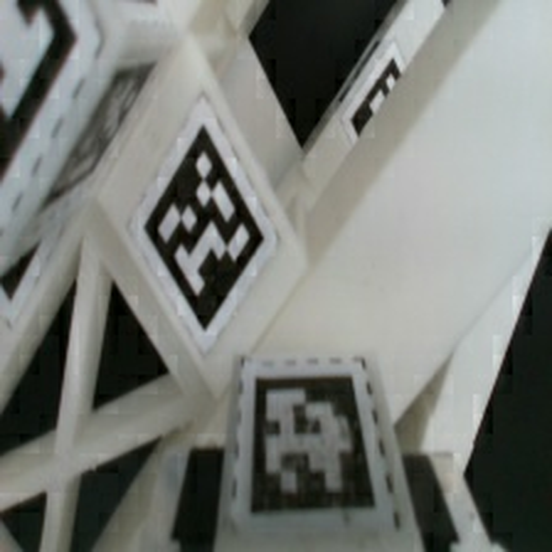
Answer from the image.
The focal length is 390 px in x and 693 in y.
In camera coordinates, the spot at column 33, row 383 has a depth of 21.1 cm.
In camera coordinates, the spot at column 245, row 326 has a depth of 10.0 cm.
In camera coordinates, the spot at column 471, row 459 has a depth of 21.8 cm.
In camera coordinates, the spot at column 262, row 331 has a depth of 10.0 cm.
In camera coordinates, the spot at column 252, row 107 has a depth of 18.8 cm.
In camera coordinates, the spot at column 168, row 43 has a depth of 8.0 cm.
